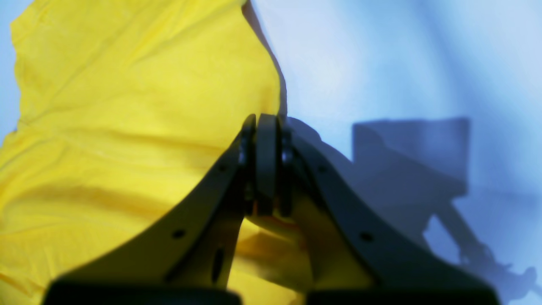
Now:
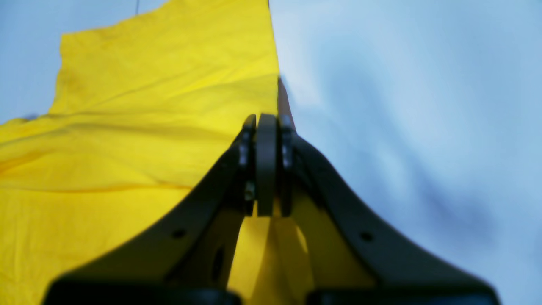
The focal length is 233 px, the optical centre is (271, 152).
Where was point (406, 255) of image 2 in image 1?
on the gripper
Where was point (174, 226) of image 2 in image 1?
on the gripper
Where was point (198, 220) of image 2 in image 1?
on the gripper
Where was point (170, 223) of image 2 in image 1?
on the gripper
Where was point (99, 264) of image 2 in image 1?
on the gripper
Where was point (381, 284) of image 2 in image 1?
on the gripper
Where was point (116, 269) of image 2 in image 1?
on the gripper
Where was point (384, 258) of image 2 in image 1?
on the gripper
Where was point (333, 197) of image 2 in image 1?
on the gripper
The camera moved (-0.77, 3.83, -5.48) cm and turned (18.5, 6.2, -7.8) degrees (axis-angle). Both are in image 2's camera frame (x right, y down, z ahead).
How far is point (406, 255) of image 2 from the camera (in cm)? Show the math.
Same point in image 1: it moves with the camera, so can't triangulate
Depth by eye ≈ 5.2 cm
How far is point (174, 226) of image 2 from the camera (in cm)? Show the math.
Same point in image 1: it moves with the camera, so can't triangulate
Depth by eye ≈ 6.0 cm
